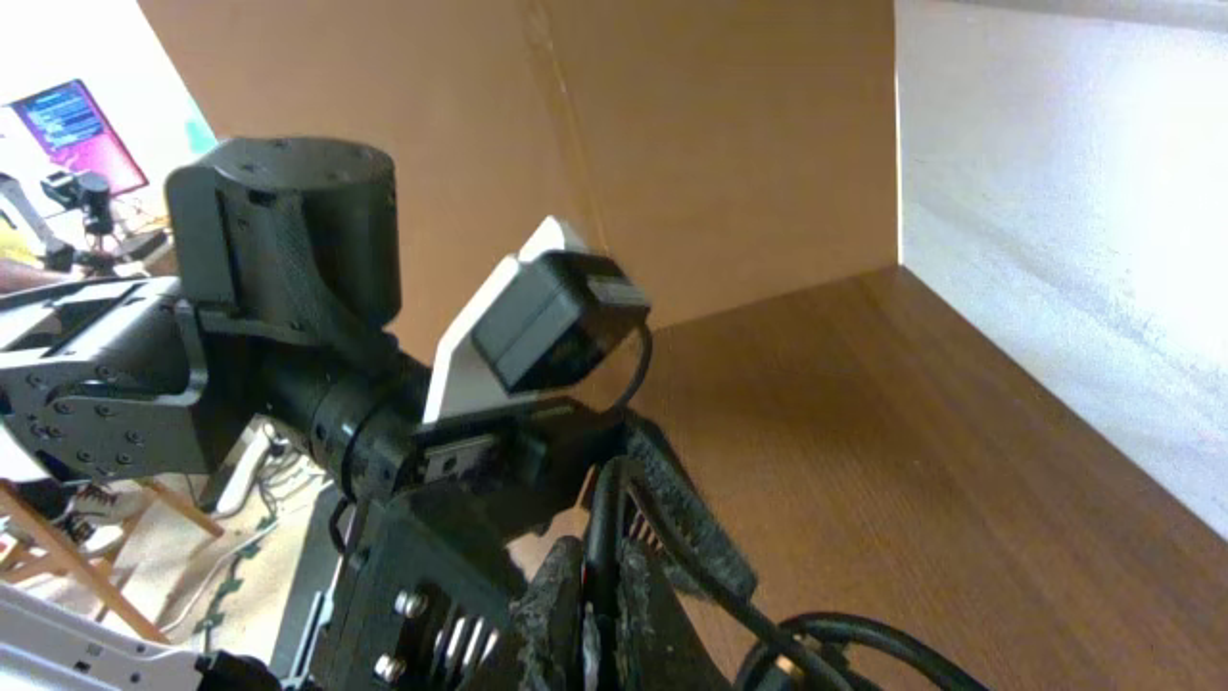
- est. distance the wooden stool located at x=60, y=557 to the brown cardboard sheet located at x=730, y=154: 1901 millimetres
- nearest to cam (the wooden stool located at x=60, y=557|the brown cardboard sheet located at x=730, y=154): The brown cardboard sheet
